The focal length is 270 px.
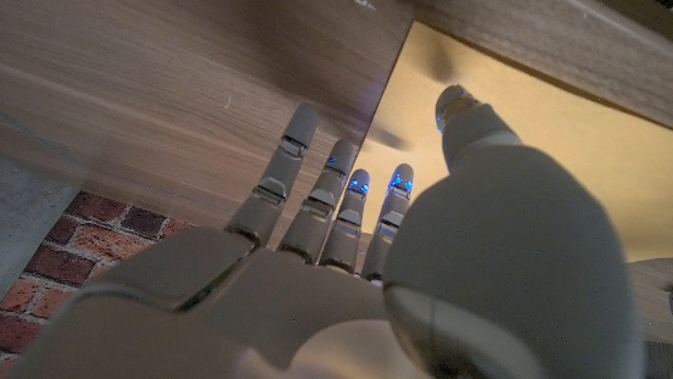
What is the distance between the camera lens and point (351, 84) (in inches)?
6.45

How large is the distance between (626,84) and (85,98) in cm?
39.8

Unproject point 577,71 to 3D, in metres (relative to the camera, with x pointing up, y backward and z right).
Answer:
(0.050, -0.117, 0.110)

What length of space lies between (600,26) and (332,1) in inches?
4.29

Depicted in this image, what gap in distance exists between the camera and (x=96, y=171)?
515 mm

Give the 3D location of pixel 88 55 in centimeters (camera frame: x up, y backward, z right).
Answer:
(8.9, -21.7, -17.8)

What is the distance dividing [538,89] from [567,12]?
36mm

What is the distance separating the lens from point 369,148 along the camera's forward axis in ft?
0.703

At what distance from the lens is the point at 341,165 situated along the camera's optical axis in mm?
147

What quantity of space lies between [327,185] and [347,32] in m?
0.070

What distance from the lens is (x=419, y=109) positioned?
0.539 ft

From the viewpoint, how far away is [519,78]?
0.419 feet

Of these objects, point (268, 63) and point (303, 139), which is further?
point (268, 63)

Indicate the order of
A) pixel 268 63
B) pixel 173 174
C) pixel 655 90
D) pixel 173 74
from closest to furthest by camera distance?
pixel 655 90 < pixel 268 63 < pixel 173 74 < pixel 173 174

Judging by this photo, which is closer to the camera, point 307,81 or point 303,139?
point 303,139

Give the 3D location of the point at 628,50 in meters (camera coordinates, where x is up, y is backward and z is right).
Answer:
(0.053, -0.103, 0.120)

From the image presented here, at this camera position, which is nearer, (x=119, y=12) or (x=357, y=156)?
(x=119, y=12)

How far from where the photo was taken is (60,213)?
0.709 meters

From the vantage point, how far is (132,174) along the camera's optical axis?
477 mm

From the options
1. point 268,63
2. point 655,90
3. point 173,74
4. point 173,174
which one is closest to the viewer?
point 655,90

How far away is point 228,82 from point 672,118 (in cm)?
25.2

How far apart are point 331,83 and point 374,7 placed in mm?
52

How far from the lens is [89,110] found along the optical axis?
0.299m
